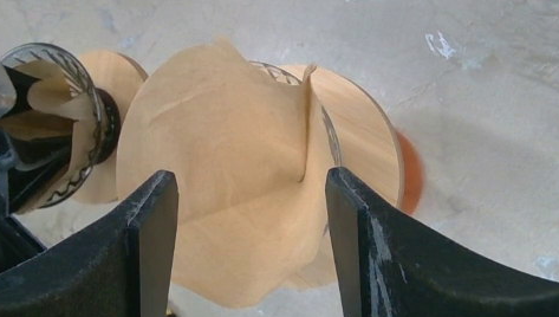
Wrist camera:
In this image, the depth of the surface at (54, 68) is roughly 13.1 in.
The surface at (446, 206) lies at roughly 15.0 in from the camera.
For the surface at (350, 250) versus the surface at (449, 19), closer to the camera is the surface at (350, 250).
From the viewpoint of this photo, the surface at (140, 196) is 4.7 in away.
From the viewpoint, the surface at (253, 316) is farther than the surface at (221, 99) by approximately 9.8 in.
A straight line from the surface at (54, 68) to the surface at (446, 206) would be 11.5 in long.
